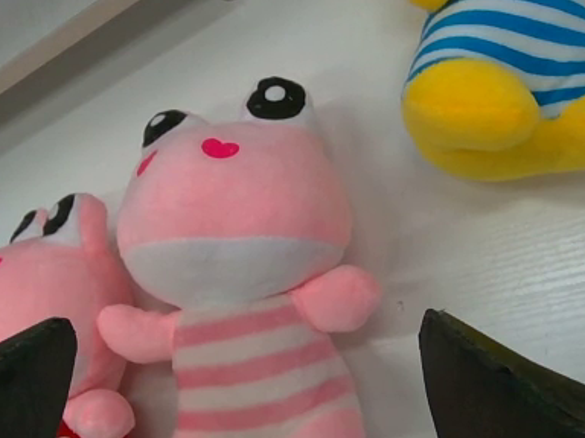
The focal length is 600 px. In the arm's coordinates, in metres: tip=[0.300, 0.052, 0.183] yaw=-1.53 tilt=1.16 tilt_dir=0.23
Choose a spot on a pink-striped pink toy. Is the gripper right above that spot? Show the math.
Pink-striped pink toy: at (235, 219)
Where the gripper would land: (385, 364)
Gap right in the picture ≈ -0.038 m
Gap up in the picture ≈ 0.053 m
Picture right, in the arm's axes = (cos(yaw), sin(yaw)) = (cos(-1.53), sin(-1.53)) = (0.041, -0.999)
Picture up, in the arm's axes = (-sin(yaw), cos(yaw)) = (0.999, 0.041)
Move = gap right · picture right + gap up · picture up = -0.038 · (0.041, -0.999) + 0.053 · (0.999, 0.041) = (0.051, 0.040) m
New position = tip + move = (0.300, 0.052) + (0.051, 0.040) = (0.351, 0.092) m
Distance to move = √(0.051² + 0.040²) = 0.065 m
Lined up (within 0.02 m)? 0.065 ≥ 0.02, so no
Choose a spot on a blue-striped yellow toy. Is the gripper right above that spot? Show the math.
Blue-striped yellow toy: at (512, 95)
Where the gripper would land: (385, 364)
Gap right in the picture ≈ 0.069 m
Gap up in the picture ≈ 0.087 m
Picture right, in the arm's axes = (cos(yaw), sin(yaw)) = (cos(-1.53), sin(-1.53)) = (0.041, -0.999)
Picture up, in the arm's axes = (-sin(yaw), cos(yaw)) = (0.999, 0.041)
Move = gap right · picture right + gap up · picture up = 0.069 · (0.041, -0.999) + 0.087 · (0.999, 0.041) = (0.090, -0.065) m
New position = tip + move = (0.300, 0.052) + (0.090, -0.065) = (0.390, -0.013) m
Distance to move = √(0.090² + (-0.065)²) = 0.111 m
Lined up (within 0.02 m)? 0.111 ≥ 0.02, so no
